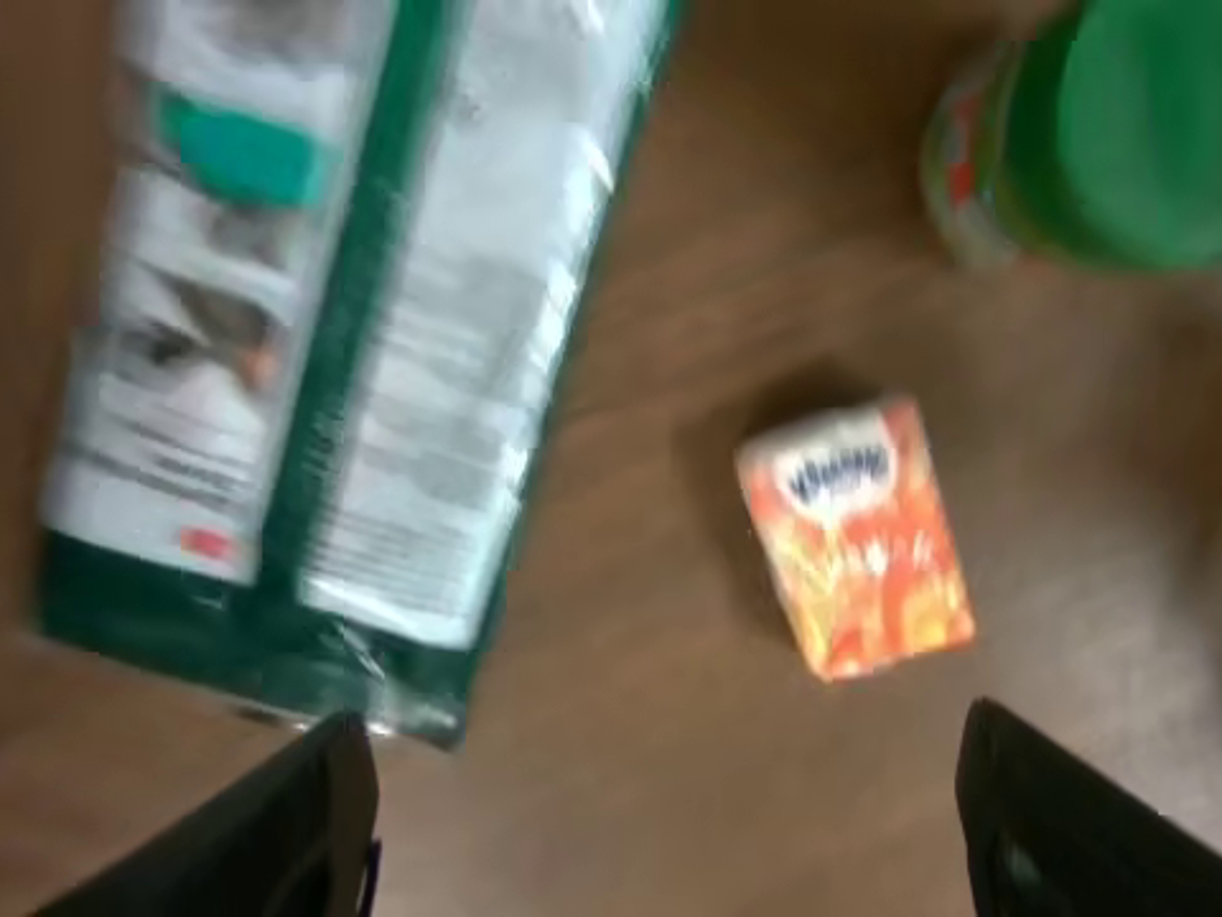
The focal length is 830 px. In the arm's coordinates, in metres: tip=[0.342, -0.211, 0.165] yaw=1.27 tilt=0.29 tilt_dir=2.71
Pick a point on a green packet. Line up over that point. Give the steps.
Green packet: at (339, 332)
Going straight down, the gripper lands at: (648, 479)
Error right in the image: about -0.089 m
Error up in the image: about 0.046 m
Image right, in the arm's axes = (cos(yaw), sin(yaw)) = (cos(1.27), sin(1.27)) = (0.296, 0.955)
Image up, in the arm's axes = (-sin(yaw), cos(yaw)) = (-0.955, 0.296)
Move = error right * image right + error up * image up = -0.089 * (0.296, 0.955) + 0.046 * (-0.955, 0.296) = (-0.070, -0.071) m
New position = tip + move = (0.342, -0.211) + (-0.070, -0.071) = (0.272, -0.282) m
Length of the move = sqrt((-0.070)^2 + (-0.071)^2) = 0.100 m
Lined up before moving (within 0.02 m)? 0.100 >= 0.02, so no
